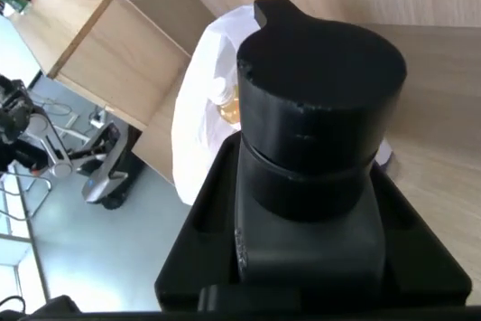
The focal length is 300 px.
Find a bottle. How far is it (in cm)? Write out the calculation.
Position in the image: (223, 98)
Endpoints: (222, 77), (225, 120)
Apparent size = √((225 - 222)² + (120 - 77)²) = 43 px
Physical size ≈ 6.8 cm
Depth = focal length · physical size / apparent size = 300 · 6.8 / 43 = 47.4 cm
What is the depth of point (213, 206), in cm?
9.0
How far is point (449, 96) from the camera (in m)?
0.435
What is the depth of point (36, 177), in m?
2.917
